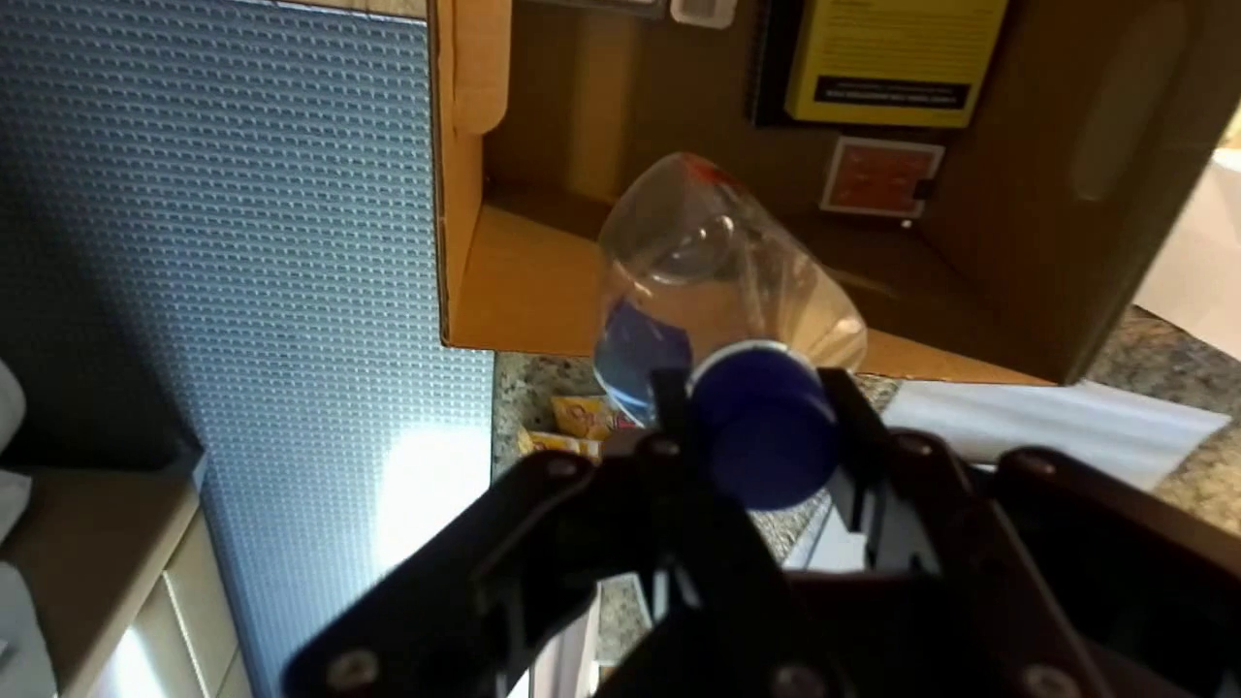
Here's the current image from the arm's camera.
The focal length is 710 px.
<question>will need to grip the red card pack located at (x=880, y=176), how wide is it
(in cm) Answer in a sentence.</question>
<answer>It's about 8.4 cm across.</answer>
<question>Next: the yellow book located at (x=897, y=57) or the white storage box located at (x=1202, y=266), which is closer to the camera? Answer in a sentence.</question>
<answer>The yellow book is in front.</answer>
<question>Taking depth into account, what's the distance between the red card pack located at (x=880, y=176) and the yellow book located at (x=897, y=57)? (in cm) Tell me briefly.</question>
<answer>roughly 10.5 cm</answer>
